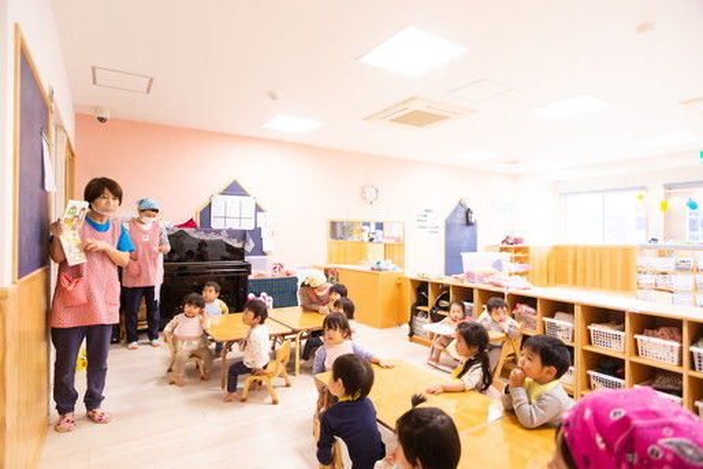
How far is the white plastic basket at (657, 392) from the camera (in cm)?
285.7
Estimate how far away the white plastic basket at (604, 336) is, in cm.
322.1
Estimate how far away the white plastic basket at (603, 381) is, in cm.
325.6
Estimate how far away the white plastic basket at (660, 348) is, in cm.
290.5
